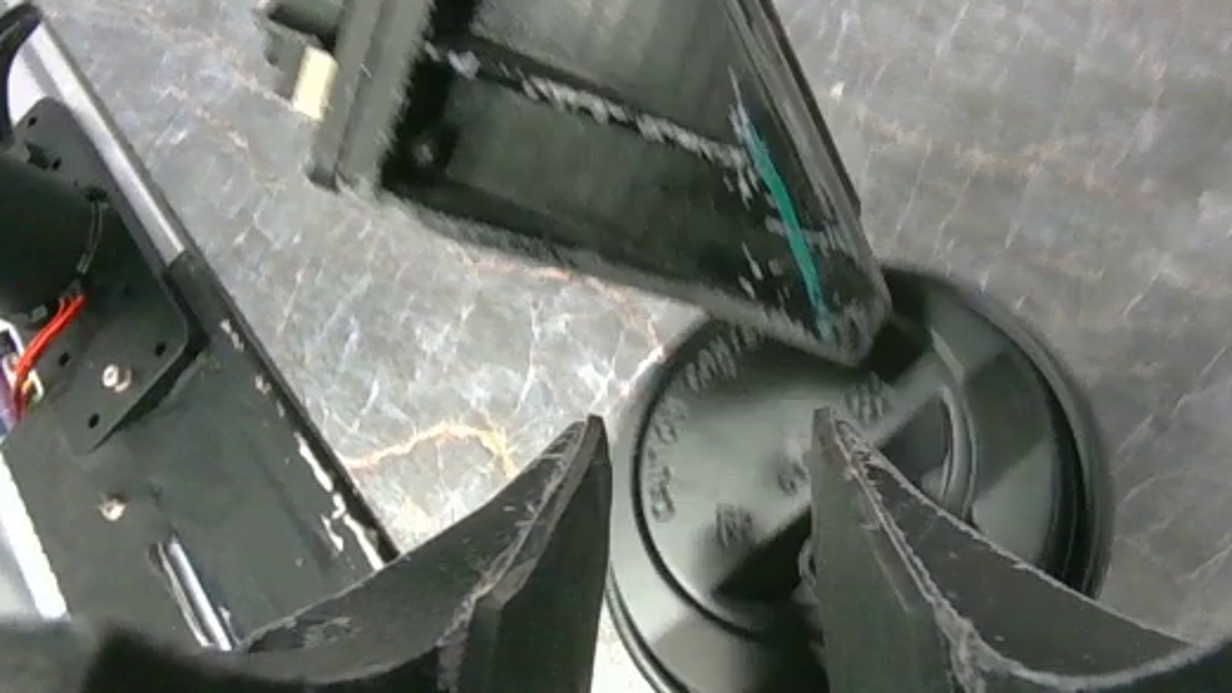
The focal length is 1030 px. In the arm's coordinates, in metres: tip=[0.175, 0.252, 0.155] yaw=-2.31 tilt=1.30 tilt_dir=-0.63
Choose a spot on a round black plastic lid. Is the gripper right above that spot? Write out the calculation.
Round black plastic lid: pixel (963, 396)
Going straight down, the gripper lands at: (778, 489)
Gap right in the picture ≈ 0.032 m
Gap up in the picture ≈ 0.013 m
Picture right, in the arm's axes = (cos(yaw), sin(yaw)) = (cos(-2.31), sin(-2.31)) = (-0.674, -0.739)
Picture up, in the arm's axes = (-sin(yaw), cos(yaw)) = (0.739, -0.674)
Move = gap right * picture right + gap up * picture up = 0.032 * (-0.674, -0.739) + 0.013 * (0.739, -0.674) = (-0.012, -0.032) m
New position = tip + move = (0.175, 0.252) + (-0.012, -0.032) = (0.163, 0.220) m
Length of the move = sqrt((-0.012)^2 + (-0.032)^2) = 0.034 m
Lined up (within 0.02 m)? 0.034 >= 0.02, so no
